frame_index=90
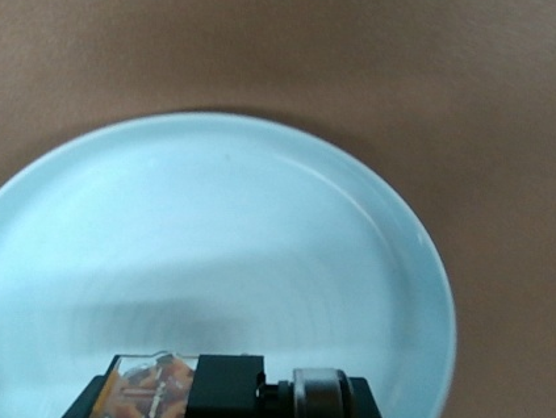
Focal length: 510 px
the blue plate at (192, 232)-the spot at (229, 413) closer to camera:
The spot at (229, 413).
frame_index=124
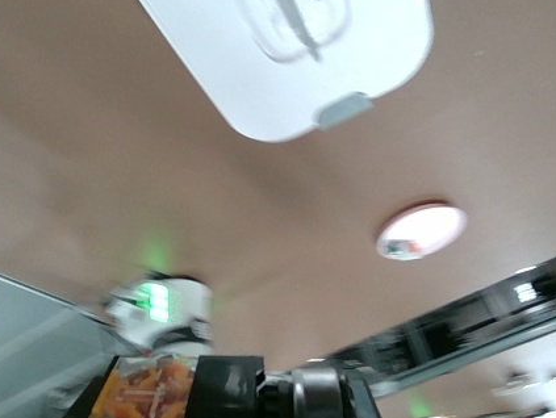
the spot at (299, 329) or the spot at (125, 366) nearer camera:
The spot at (125, 366).
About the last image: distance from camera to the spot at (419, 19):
0.52 m.
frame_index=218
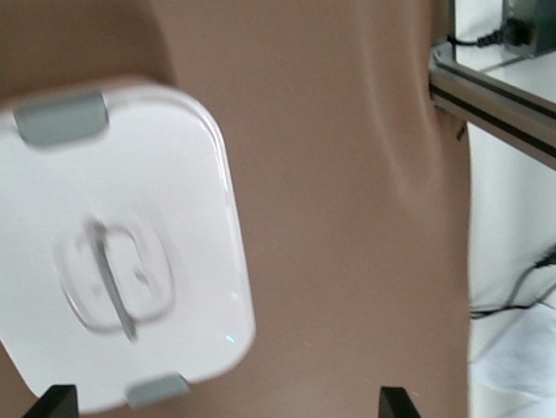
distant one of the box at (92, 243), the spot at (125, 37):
The spot at (125, 37).
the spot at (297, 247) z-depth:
0.70 m.
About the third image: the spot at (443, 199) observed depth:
0.74 m.
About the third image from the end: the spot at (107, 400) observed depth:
0.13 m.
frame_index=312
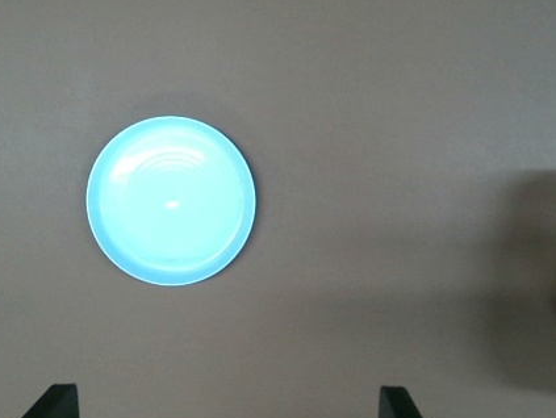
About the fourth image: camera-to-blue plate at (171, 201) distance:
0.57 m.
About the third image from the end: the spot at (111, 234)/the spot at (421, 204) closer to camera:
The spot at (111, 234).
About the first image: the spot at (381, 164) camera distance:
0.19 m.
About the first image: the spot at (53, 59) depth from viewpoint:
0.16 m.
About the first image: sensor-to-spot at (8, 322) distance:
0.18 m.
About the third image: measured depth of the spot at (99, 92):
0.39 m.
